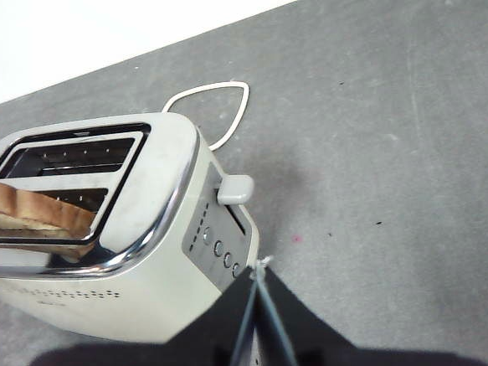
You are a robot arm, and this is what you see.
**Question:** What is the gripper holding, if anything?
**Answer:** Nothing, as far as can be seen.

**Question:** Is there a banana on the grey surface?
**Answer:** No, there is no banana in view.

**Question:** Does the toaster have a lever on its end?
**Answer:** Yes, it does.

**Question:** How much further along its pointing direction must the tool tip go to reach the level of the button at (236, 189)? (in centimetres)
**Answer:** Roughly 17.7 centimetres.

